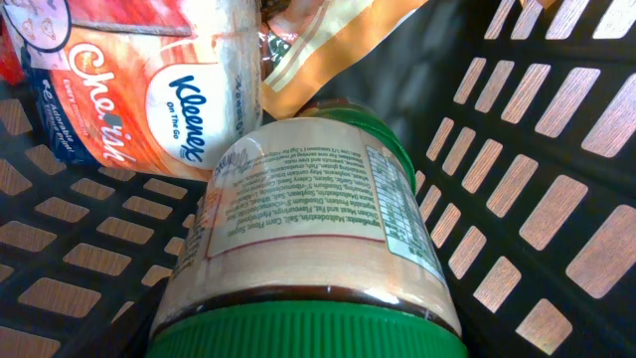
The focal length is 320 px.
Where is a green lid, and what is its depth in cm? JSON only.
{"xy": [283, 328], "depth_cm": 5.3}
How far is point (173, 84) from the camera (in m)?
0.103
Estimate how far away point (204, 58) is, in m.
0.100
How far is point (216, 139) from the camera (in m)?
0.114
